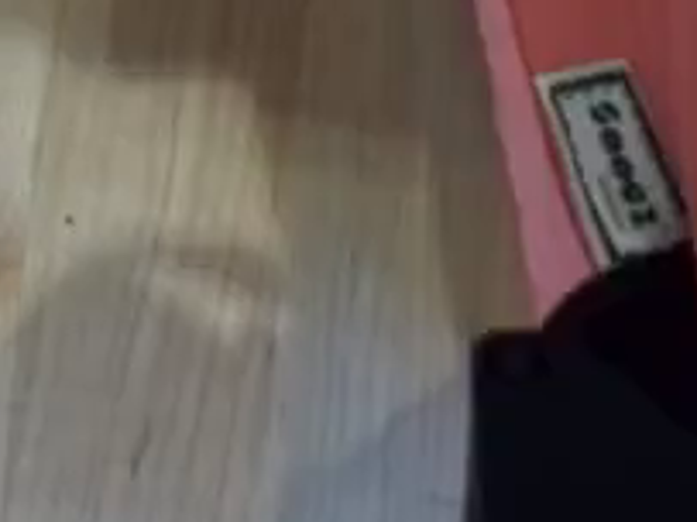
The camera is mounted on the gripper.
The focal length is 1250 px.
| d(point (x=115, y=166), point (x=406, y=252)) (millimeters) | 56 |
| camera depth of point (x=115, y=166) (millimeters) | 231 |
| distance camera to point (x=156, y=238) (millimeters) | 233 |
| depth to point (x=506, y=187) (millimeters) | 241 |
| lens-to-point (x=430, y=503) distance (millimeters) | 245 |
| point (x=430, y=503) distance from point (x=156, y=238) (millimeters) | 73 |
